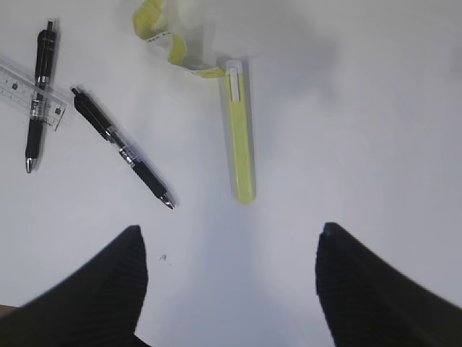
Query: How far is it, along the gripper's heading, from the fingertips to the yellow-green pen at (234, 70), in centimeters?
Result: 21.2
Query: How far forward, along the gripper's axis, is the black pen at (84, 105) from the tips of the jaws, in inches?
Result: 9.0
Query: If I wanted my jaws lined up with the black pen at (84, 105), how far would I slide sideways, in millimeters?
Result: left 132
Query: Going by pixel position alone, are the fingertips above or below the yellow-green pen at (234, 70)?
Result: below
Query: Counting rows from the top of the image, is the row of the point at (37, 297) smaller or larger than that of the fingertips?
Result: larger
